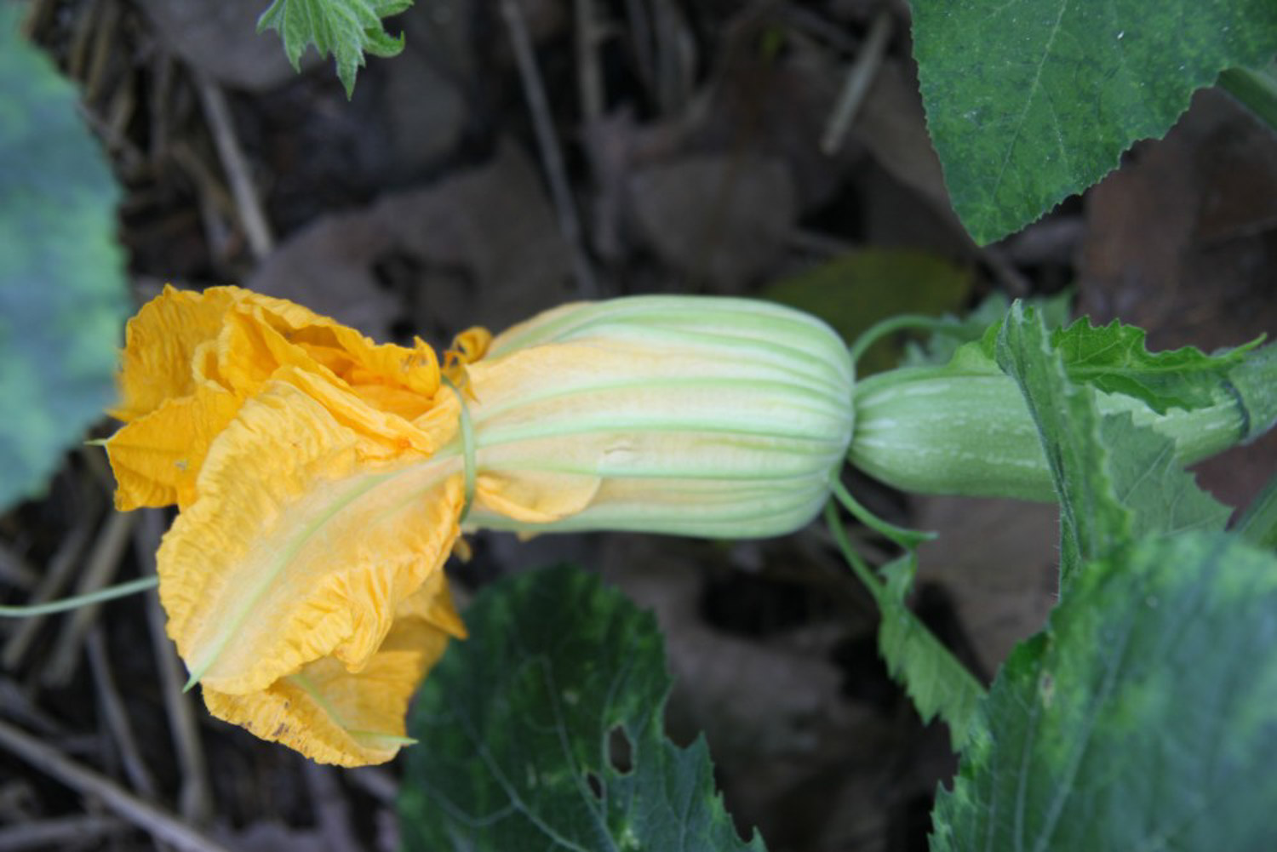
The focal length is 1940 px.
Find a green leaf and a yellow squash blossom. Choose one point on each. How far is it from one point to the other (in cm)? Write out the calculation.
Green leaf: pixel (1064, 441), depth ≈ 33.8 cm
Yellow squash blossom: pixel (423, 451), depth ≈ 36.7 cm
Difference across the image ≈ 11.5 cm
Depth difference = 36.7 - 33.8 = 2.9 cm
Total distance = √(difference across the image² + depth difference²) = √(11.5² + 2.9²) = 11.9 cm
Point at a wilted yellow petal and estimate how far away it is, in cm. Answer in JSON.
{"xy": [299, 545], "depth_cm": 35.6}
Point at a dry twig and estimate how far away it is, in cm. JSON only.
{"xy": [235, 166], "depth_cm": 51.8}
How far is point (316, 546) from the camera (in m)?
0.358
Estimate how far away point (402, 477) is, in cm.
37.2
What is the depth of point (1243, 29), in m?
0.361
